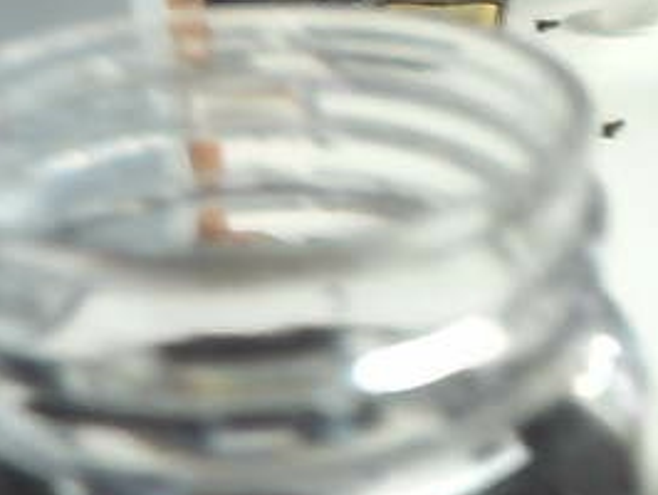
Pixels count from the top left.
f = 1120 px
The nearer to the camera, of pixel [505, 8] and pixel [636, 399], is pixel [636, 399].
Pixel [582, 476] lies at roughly 24.7 cm from the camera.
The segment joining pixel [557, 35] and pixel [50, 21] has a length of 26.9 cm.
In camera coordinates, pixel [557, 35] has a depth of 50.9 cm.
